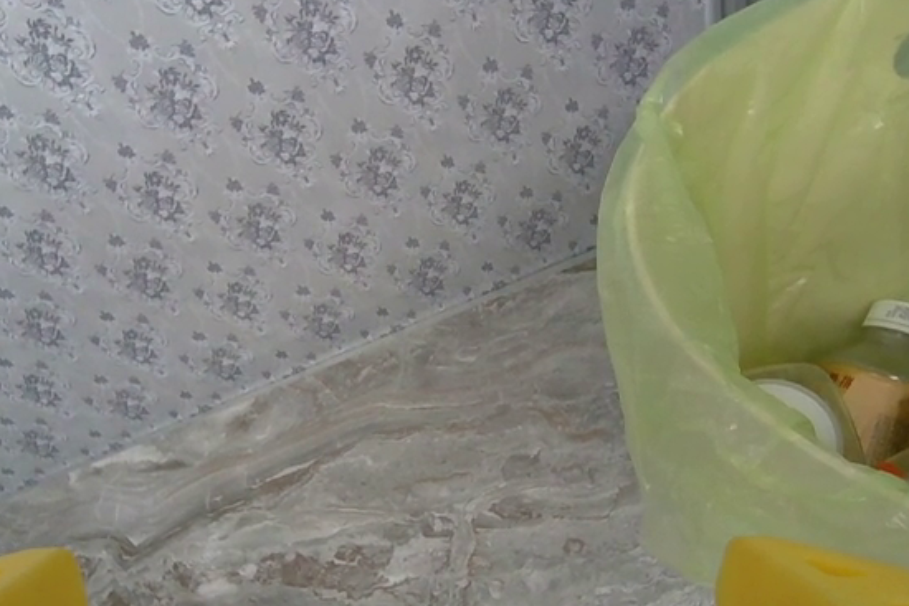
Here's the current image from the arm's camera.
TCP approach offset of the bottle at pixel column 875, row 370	22.4 cm
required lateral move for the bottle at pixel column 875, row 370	Right
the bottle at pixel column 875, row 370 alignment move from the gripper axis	Right by 25.3 cm, then down by 9.1 cm
